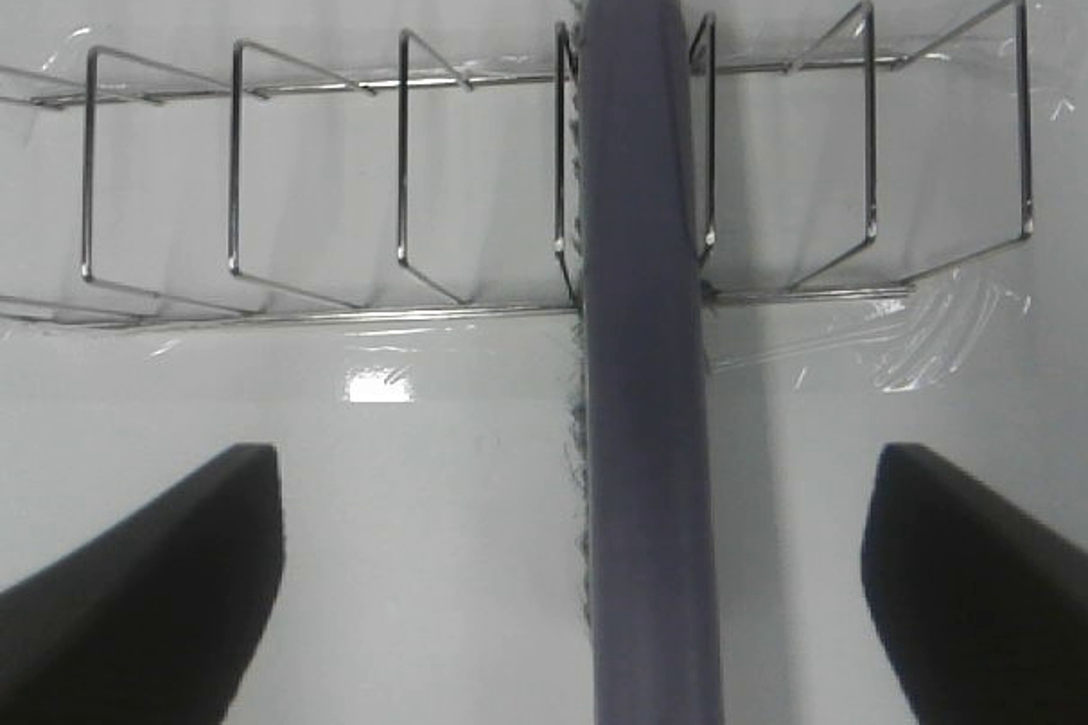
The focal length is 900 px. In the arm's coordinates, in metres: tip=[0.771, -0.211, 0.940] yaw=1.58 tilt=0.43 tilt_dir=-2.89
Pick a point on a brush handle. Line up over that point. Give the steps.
Brush handle: pixel (650, 419)
Spot straight below the gripper: (609, 422)
Offset right in the picture ≈ 0.011 m
Offset up in the picture ≈ 0.001 m
Picture right, in the arm's axes = (cos(yaw), sin(yaw)) = (cos(1.58), sin(1.58)) = (-0.009, 1.000)
Picture up, in the arm's axes = (-sin(yaw), cos(yaw)) = (-1.000, -0.009)
Move = offset right × picture right + offset up × picture up = 0.011 × (-0.009, 1.000) + 0.001 × (-1.000, -0.009) = (-0.001, 0.011) m
Goal = tip + move = (0.771, -0.211) + (-0.001, 0.011) = (0.770, -0.200) m
Length of the move = √((-0.001)² + 0.011²) = 0.011 m
Lined up to begin with (within 0.02 m)? 0.011 < 0.02, so yes
